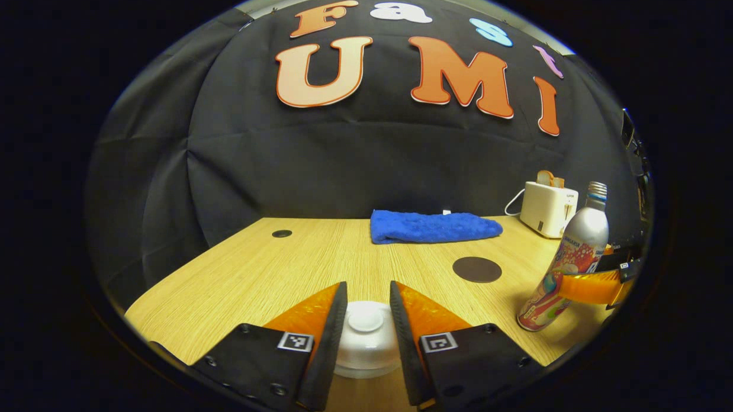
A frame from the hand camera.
[INFO] the surface at x=491, y=97 depth (from camera): 39 cm
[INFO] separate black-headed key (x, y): Separate black-headed key not visible
[INFO] blue towel position in the image: x=433, y=227
[INFO] sensor-to-white teacup lid distance: 10 cm
[INFO] farther from viewpoint the surface at x=255, y=312 vs the wooden table near x=264, y=269: The wooden table near x=264, y=269
